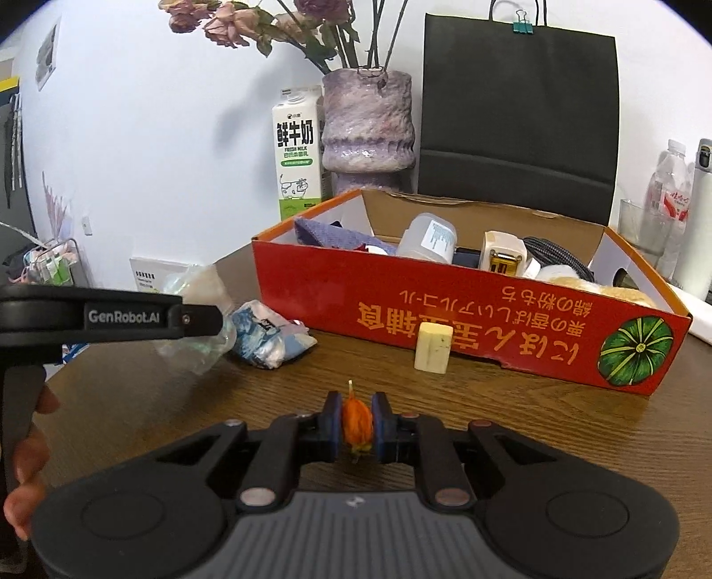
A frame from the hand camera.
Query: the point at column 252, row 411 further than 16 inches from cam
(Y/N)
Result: N
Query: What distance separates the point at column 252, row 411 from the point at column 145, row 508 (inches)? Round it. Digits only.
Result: 6
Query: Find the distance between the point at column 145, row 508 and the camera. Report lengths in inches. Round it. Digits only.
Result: 2
